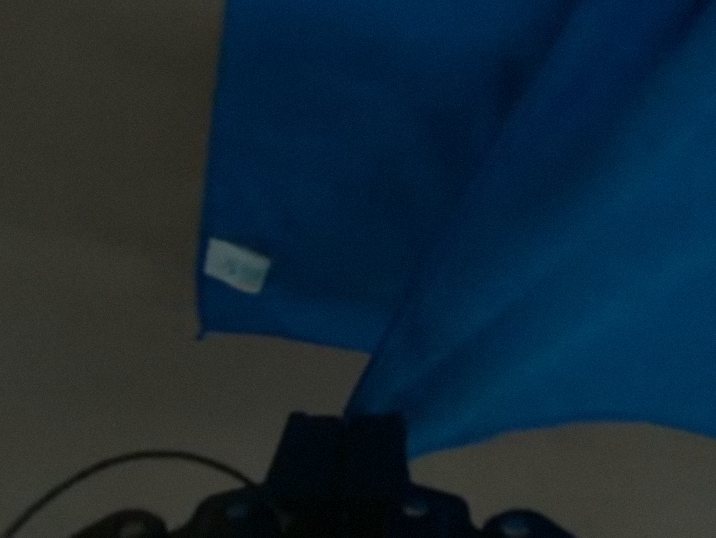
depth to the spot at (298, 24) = 26.0 cm
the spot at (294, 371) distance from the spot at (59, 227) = 15.4 cm
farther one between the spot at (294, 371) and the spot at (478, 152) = the spot at (294, 371)
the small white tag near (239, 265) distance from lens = 32.1 cm
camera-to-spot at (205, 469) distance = 40.6 cm
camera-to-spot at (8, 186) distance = 30.9 cm
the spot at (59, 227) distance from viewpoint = 31.9 cm
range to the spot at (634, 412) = 35.5 cm
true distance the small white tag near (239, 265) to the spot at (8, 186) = 12.5 cm
